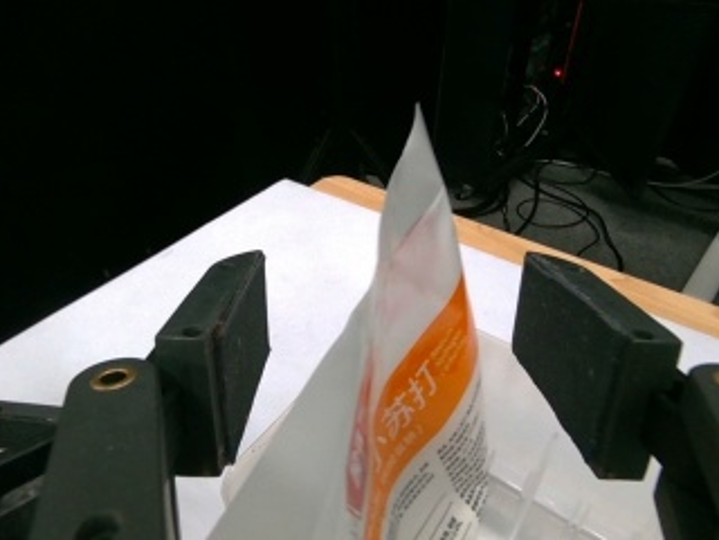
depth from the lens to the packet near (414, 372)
16.3 cm
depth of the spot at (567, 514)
21.8 cm
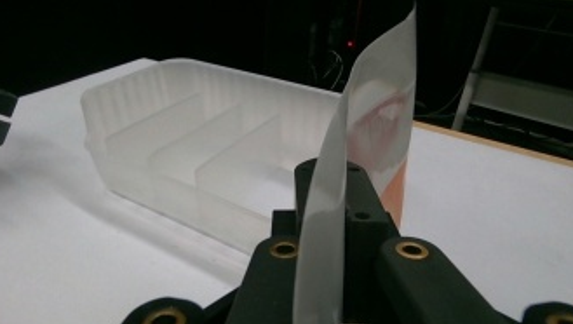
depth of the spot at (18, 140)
44.5 cm
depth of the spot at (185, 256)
29.7 cm
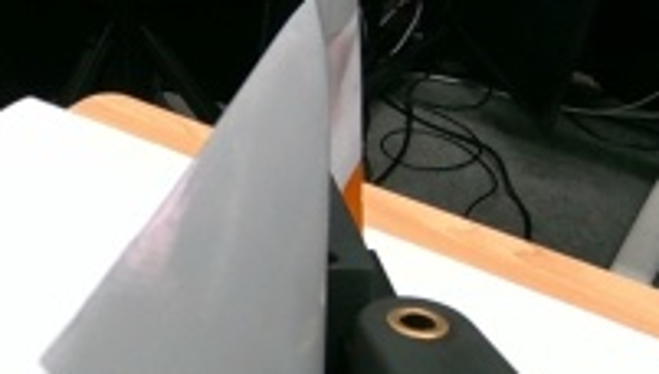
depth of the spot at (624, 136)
186.6 cm
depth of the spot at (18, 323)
32.0 cm
